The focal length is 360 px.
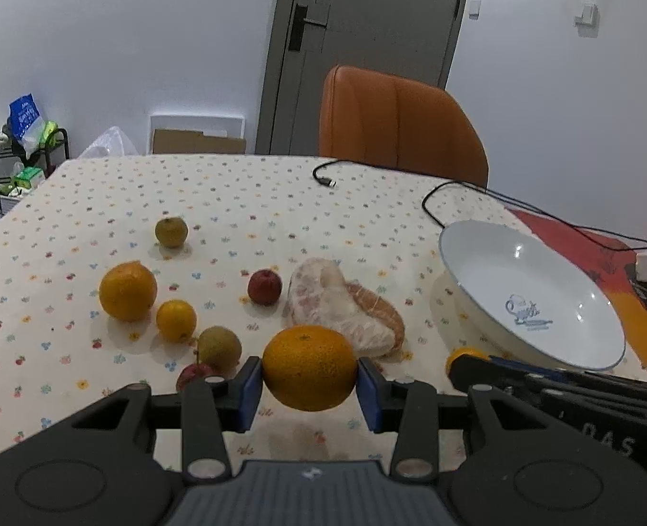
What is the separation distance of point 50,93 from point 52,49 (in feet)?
0.775

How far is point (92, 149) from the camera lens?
1274mm

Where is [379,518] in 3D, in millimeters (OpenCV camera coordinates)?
(9, 40, 45)

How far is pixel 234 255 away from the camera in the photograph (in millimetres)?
291

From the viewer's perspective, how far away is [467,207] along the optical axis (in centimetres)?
49.5

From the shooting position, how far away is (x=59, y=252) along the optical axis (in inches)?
9.69

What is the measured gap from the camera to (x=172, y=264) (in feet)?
0.870

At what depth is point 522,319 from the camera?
28.2 centimetres

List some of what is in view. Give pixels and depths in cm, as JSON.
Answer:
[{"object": "big orange", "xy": [309, 368], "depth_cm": 13.1}]

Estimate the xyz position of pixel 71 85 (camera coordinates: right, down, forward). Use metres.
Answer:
(-1.215, -0.892, 1.247)

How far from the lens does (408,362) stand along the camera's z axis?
224 mm

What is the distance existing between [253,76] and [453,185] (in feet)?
4.205

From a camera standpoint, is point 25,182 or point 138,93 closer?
point 25,182

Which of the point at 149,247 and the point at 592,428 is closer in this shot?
the point at 592,428

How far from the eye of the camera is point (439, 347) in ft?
0.787

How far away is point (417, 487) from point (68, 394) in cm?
19.1

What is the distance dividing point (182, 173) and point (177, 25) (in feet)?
4.448

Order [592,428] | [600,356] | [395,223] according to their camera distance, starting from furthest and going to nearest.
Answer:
[395,223], [600,356], [592,428]
